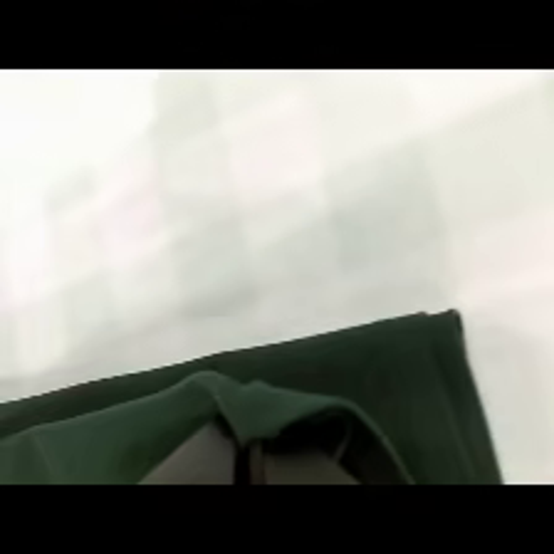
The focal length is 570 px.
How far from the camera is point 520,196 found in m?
0.185

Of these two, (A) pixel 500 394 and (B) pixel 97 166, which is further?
(B) pixel 97 166

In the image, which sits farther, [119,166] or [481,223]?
[119,166]

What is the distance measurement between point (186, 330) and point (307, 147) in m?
0.095

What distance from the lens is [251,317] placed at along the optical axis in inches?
9.40

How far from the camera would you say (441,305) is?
198 mm

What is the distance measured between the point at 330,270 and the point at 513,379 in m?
0.075

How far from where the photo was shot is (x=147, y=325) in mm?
269

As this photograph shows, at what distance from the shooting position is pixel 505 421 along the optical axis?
187mm

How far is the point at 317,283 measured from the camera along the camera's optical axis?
0.223m

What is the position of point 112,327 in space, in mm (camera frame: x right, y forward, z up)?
(-64, 281, -10)

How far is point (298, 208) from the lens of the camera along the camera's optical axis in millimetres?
227

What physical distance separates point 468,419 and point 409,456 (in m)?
0.024

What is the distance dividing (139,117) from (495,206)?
16.6 centimetres

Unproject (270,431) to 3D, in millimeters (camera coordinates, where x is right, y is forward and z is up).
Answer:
(9, 163, -36)

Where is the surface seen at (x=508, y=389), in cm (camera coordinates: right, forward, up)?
(8.8, 18.7, -2.7)

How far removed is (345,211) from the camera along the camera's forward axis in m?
0.216

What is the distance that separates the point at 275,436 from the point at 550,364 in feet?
0.305

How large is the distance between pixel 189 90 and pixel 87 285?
0.356 feet

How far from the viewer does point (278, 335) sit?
0.761 feet

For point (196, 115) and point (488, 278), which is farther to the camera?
point (196, 115)
